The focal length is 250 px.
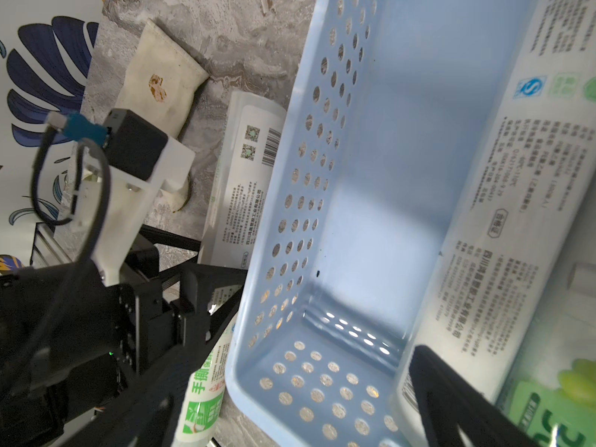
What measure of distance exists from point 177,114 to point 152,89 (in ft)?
0.169

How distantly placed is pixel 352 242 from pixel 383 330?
0.217 ft

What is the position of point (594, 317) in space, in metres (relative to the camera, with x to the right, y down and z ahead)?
(0.132, 0.039, 0.108)

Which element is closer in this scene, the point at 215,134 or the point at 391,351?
the point at 391,351

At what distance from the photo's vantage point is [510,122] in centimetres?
12.1

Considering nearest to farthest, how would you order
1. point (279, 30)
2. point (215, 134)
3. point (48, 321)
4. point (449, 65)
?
point (48, 321) → point (449, 65) → point (279, 30) → point (215, 134)

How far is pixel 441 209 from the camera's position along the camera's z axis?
0.567 ft

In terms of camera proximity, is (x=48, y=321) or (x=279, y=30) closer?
(x=48, y=321)

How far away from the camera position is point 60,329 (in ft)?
0.449

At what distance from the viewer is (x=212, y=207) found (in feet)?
0.680

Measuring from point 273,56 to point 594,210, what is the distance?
0.243 meters

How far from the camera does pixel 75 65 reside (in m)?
0.420

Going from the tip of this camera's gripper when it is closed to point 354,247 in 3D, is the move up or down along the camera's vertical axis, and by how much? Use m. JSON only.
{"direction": "up", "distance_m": 0.032}

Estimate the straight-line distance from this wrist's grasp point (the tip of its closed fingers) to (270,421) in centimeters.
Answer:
6.9

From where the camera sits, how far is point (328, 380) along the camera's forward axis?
6.80 inches

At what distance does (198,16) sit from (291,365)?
1.100 feet

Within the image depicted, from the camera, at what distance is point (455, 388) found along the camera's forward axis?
0.071 meters

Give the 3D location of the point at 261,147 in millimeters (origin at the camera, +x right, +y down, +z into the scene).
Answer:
(-29, -58, 203)

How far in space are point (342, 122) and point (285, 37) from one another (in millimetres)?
104

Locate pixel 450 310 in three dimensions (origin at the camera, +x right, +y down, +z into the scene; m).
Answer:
(0.082, 0.043, 0.131)

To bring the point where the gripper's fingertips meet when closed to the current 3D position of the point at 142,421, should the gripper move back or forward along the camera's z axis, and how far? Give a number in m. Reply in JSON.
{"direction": "back", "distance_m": 0.024}

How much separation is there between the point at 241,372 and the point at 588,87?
22.0cm

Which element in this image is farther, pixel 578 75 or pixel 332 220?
pixel 332 220

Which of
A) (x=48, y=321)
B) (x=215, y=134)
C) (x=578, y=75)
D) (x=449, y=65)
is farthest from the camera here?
(x=215, y=134)

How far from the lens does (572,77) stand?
106 millimetres

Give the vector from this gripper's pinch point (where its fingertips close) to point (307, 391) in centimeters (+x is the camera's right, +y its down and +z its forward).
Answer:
(0.3, 5.0, 6.5)

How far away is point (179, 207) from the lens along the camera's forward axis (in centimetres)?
29.1
